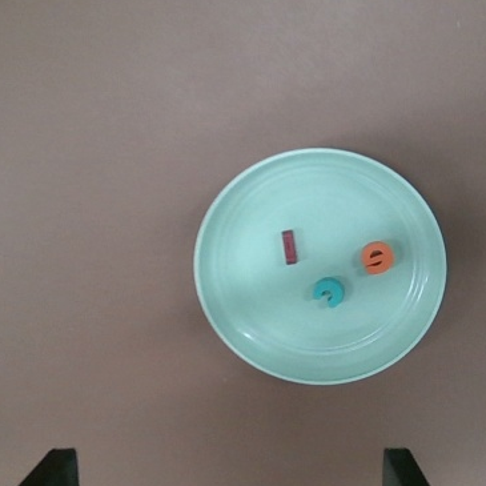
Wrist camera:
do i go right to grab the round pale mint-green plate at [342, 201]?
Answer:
yes
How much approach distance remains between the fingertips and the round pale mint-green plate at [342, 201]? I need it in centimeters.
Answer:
about 25.2 cm
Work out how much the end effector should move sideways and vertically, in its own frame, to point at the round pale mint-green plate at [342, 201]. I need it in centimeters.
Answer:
7.1 cm to the right; 9.0 cm up
